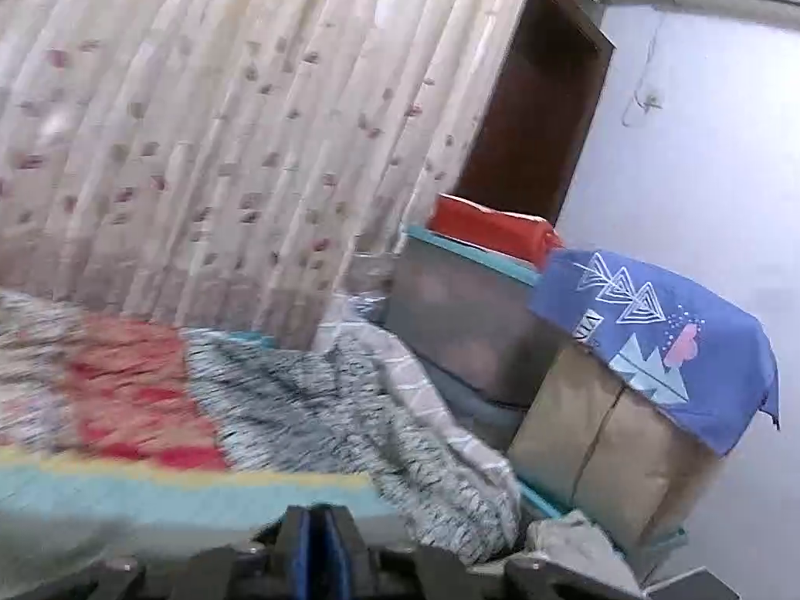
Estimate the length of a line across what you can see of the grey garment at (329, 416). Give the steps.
Actual size ≈ 63.4 cm
Opposite edges: (186, 358), (492, 482)
Size in the image = √((492 - 186)² + (482 - 358)²) = 330 px
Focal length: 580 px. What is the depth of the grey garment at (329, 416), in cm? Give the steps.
Depth = focal length × actual size / size in the image = 580 × 63.4 / 330 = 111.4 cm
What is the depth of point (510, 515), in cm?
96.9
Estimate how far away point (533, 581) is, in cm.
8.7
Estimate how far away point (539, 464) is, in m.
1.011
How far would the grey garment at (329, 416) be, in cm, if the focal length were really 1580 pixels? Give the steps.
Depth = focal length × actual size / size in the image = 1580 × 63.4 / 330 = 303.6 cm
